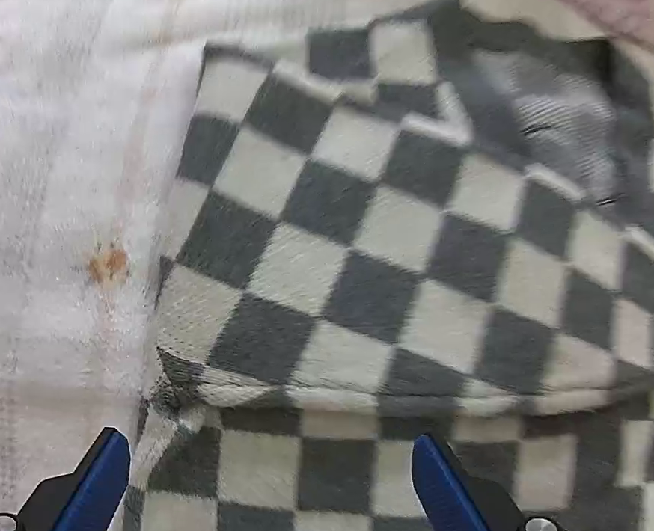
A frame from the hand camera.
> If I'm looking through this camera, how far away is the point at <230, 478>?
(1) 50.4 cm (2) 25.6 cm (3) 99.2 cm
2
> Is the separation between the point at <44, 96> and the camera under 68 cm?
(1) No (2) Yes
2
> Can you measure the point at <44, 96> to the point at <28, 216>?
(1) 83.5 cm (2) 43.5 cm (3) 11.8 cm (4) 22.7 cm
3
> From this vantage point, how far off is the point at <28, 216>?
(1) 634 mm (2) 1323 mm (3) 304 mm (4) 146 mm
3
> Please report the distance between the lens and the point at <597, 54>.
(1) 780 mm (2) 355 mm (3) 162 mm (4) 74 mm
2
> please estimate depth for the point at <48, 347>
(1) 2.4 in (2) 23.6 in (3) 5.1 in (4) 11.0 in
4
